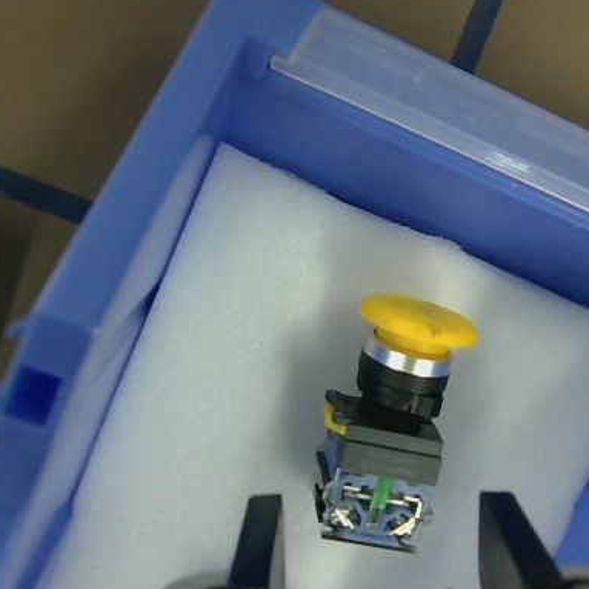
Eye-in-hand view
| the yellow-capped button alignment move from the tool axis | right: 0.014 metres, up: 0.036 metres |
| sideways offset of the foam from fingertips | left: 0.037 metres |
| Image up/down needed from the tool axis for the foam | up |
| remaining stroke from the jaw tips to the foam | 0.088 metres |
